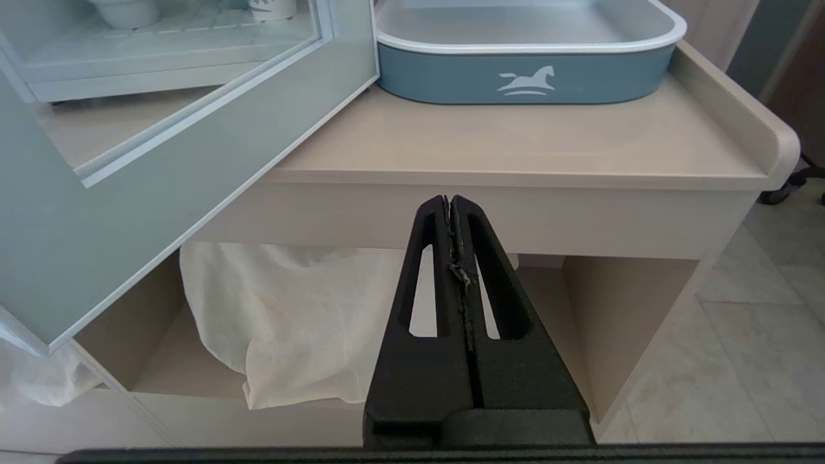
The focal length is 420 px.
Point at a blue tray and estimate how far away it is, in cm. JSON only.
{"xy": [525, 57], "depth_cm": 40.0}
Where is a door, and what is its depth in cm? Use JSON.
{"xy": [129, 212], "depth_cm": 23.3}
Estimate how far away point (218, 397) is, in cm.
74.0
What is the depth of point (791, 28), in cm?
179.2
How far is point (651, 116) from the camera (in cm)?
40.9
